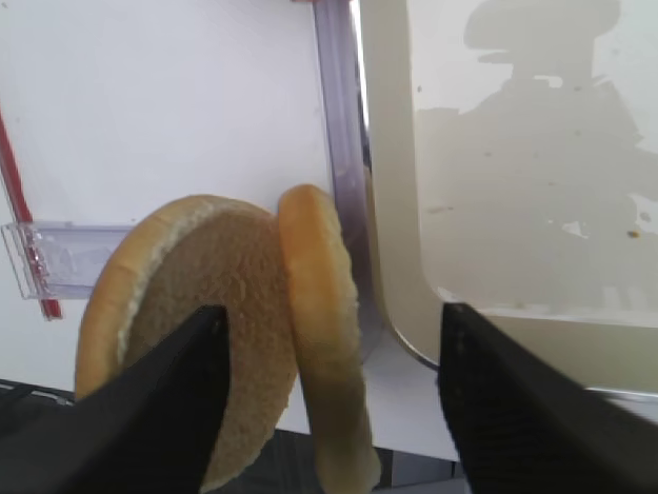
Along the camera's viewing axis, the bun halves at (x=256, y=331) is 17.3 centimetres out.
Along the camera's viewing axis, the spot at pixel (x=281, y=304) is 18.5 centimetres out.
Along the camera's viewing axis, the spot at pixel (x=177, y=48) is 18.9 centimetres out.
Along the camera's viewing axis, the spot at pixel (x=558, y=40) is 14.4 centimetres out.
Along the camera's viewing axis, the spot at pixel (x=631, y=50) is 13.8 centimetres out.
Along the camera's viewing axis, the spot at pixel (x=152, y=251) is 13.2 centimetres out.
